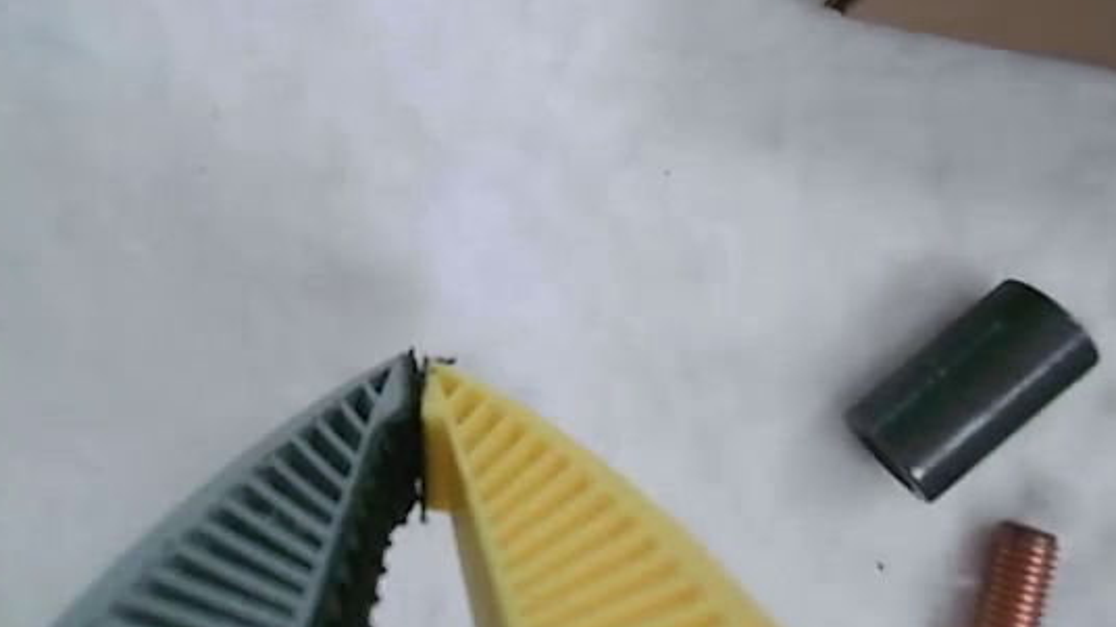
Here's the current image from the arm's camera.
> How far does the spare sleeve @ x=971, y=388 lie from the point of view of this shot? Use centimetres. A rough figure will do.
14
